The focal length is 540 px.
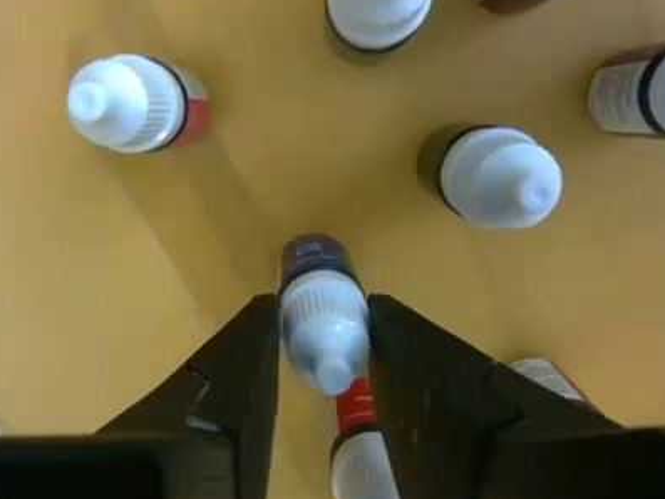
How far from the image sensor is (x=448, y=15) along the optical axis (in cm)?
12.4

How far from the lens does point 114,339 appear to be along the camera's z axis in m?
0.140

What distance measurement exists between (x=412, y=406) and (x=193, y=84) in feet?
0.252

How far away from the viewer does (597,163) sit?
13.3 cm

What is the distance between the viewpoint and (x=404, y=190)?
13.3 cm

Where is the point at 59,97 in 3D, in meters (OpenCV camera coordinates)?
(-0.067, -0.037, 0.126)

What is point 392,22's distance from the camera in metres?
0.092

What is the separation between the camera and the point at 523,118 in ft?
0.428

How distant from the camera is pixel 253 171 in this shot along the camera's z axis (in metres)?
0.131

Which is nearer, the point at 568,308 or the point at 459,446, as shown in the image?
the point at 459,446

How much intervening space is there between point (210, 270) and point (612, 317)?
101 millimetres

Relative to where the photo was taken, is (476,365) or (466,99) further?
(466,99)

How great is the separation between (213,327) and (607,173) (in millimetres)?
103

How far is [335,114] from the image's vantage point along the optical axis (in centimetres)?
12.9

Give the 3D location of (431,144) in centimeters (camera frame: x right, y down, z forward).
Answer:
(2.2, -2.4, 12.6)

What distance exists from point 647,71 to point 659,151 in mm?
33

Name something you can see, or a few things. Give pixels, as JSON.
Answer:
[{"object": "red band", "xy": [355, 407]}]
